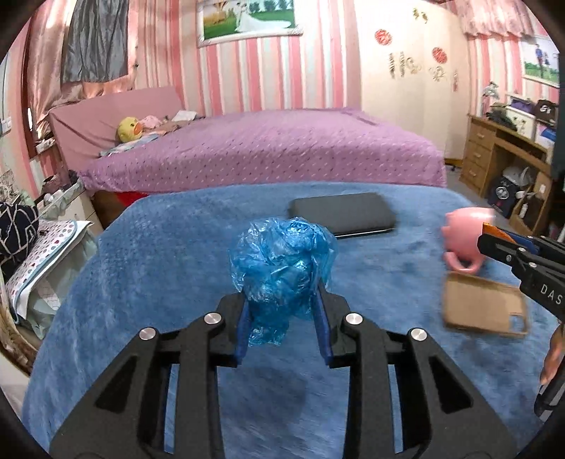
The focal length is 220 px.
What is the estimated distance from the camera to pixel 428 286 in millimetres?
204

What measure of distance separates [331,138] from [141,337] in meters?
0.97

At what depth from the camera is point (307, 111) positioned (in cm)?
194.0

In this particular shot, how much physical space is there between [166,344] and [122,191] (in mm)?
1264

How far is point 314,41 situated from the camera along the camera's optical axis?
6.510 feet

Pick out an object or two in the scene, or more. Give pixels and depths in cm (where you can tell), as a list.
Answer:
- blue fleece blanket (170,254): 26.7 cm
- yellow duck plush (129,129): 131.9 cm
- tan phone case (485,305)
- purple dotted cover (268,148): 88.0 cm

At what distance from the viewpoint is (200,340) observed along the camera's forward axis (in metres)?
0.06

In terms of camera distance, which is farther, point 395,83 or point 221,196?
point 395,83

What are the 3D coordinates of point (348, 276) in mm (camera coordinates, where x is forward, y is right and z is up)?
(233, 74, -58)

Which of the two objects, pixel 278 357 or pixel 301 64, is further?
pixel 301 64

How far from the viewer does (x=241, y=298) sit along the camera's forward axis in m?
0.09

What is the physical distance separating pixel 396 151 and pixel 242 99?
2320mm

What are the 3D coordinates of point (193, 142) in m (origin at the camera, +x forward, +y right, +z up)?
(1.045, -0.478, 0.441)

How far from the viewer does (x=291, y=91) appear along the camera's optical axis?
239.4cm

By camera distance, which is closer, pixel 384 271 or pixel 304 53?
pixel 384 271

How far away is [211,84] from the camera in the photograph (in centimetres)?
233.1

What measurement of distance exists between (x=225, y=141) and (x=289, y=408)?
3.350ft

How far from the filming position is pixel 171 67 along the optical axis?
211.9 centimetres
